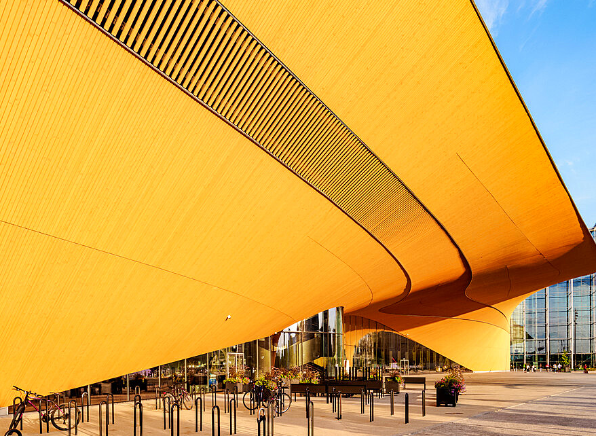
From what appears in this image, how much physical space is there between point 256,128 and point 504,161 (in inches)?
312

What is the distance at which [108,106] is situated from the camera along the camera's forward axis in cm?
881

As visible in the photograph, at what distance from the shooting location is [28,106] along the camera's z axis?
809cm

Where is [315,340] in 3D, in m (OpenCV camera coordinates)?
(0.93, 6.33, 28.76)

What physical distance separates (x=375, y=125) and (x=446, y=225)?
808cm

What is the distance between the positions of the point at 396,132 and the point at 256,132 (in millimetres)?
3649

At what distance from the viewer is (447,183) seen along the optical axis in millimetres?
16215

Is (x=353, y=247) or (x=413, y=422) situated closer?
(x=413, y=422)

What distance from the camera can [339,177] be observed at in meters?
14.3

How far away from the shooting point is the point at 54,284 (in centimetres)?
1097

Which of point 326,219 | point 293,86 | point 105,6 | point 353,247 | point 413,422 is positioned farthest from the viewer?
point 353,247

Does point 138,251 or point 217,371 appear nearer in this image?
point 138,251

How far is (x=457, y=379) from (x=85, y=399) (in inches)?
457

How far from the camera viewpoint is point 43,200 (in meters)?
9.49

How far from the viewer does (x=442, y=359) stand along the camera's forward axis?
49.1m

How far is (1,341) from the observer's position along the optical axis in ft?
36.4

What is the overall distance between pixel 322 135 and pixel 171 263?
461 cm

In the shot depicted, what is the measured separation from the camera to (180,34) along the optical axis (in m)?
8.52

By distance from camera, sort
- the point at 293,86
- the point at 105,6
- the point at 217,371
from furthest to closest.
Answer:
the point at 217,371
the point at 293,86
the point at 105,6

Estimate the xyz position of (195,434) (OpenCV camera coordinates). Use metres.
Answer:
(-2.02, 4.28, 10.94)

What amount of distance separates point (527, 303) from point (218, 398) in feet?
212

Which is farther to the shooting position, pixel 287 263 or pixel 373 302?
pixel 373 302

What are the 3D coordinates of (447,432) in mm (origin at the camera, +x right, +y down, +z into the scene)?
(3032, 4340, 11323)
